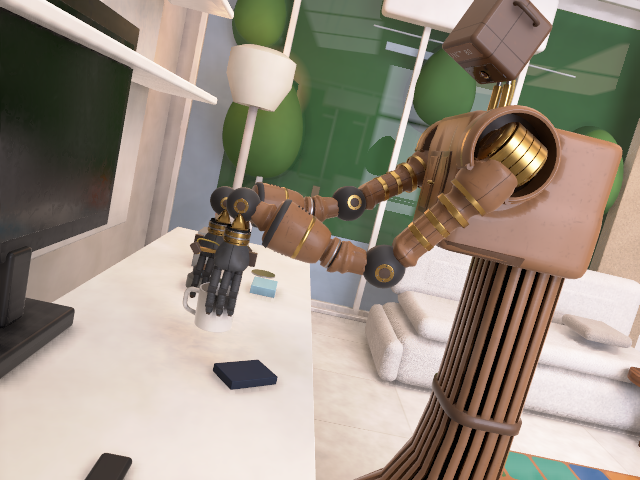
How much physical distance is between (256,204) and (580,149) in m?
0.731

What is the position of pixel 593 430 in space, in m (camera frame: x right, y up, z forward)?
(1.685, -1.174, 3.156)

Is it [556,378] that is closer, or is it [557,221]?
[557,221]

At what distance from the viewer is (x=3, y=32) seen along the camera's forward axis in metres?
0.817

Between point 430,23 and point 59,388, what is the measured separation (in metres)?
3.612

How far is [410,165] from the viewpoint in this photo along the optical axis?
1.473 metres

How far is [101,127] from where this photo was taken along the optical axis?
1282 mm

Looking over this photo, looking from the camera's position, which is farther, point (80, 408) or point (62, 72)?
point (62, 72)

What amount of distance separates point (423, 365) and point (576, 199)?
82.55 inches

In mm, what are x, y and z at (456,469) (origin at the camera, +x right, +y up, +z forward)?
(350, -589, 1315)

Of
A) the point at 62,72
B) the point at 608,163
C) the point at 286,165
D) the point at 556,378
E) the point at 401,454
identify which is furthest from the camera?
the point at 286,165

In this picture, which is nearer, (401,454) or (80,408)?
(80,408)

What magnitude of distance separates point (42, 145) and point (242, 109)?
110.14 inches

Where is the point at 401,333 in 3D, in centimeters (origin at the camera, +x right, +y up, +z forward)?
(50.6, -58.1, 318.3)

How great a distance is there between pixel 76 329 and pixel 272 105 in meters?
2.426

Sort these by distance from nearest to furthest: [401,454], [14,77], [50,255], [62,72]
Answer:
1. [14,77]
2. [62,72]
3. [401,454]
4. [50,255]

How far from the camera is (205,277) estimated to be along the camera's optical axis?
50.92 inches

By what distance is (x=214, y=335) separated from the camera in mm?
1375

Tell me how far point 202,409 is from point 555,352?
2.720m

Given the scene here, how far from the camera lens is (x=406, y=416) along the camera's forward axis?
2758 millimetres

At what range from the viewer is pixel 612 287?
372.6cm

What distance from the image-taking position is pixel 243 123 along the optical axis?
12.126ft

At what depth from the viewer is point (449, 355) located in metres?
1.422
